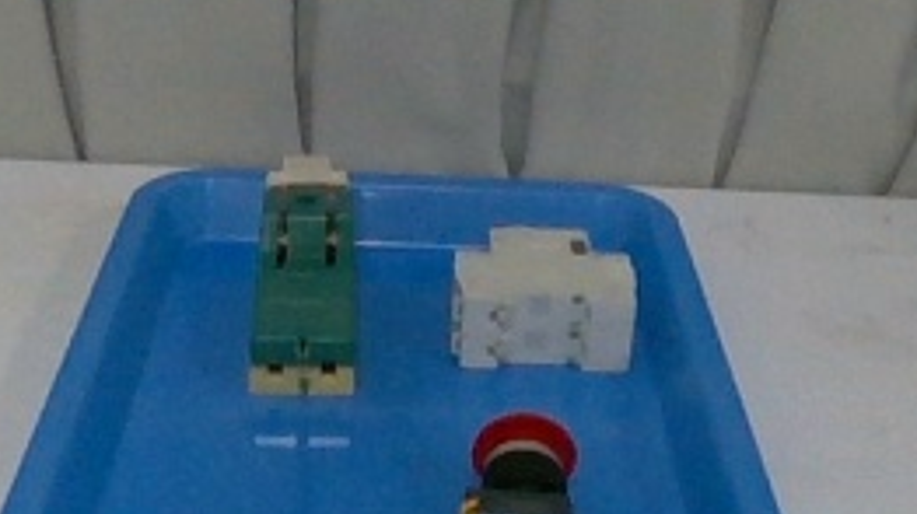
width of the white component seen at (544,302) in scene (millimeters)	77
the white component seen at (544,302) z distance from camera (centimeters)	59.2
